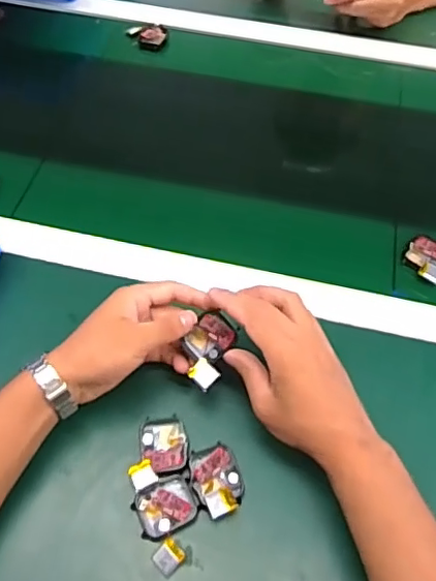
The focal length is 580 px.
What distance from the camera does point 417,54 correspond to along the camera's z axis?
82.2cm

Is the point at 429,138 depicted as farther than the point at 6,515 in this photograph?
Yes

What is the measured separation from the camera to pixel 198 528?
0.460m

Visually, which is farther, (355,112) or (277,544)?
(355,112)

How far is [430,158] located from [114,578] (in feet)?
3.397

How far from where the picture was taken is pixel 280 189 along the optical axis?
1284 mm

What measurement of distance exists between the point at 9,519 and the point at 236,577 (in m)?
0.174

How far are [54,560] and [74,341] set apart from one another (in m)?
0.159

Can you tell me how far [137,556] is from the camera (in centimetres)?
44.8

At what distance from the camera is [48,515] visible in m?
0.455

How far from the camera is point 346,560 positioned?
450 mm

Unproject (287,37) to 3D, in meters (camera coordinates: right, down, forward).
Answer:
(0.101, -0.367, 0.823)

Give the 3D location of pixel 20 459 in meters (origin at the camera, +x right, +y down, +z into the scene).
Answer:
(-0.148, 0.126, 0.444)

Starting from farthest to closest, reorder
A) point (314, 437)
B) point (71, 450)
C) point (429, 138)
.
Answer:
point (429, 138) > point (71, 450) > point (314, 437)

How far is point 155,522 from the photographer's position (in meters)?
0.455

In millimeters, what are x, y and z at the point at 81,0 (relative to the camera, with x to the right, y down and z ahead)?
(-202, -428, 823)

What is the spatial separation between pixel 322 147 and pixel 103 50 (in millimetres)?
574

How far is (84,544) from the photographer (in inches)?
17.74

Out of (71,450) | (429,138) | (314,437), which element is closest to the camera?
(314,437)

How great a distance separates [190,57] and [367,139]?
53.9 cm

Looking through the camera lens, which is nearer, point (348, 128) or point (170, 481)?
point (170, 481)

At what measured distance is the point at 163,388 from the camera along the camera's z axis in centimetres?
51.5

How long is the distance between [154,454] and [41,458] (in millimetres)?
89
